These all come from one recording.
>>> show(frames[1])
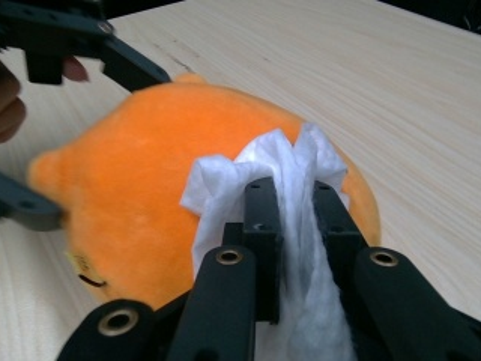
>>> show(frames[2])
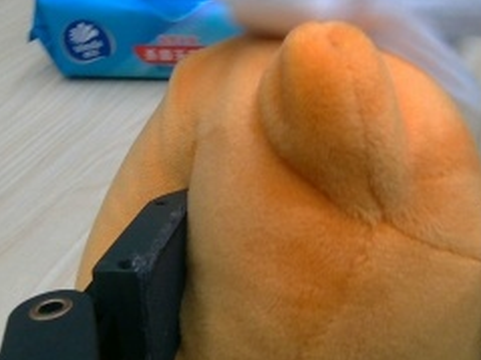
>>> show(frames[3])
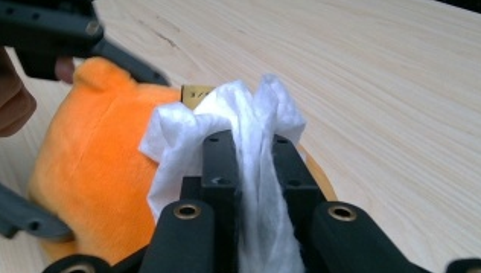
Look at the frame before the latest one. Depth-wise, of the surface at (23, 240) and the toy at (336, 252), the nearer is the toy at (336, 252).
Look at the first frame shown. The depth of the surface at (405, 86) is 0.32 m.
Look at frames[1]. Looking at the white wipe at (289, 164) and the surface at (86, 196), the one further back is the surface at (86, 196).
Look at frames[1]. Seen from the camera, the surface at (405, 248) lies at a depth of 0.20 m.
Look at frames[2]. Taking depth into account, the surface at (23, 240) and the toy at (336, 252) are 0.20 m apart.
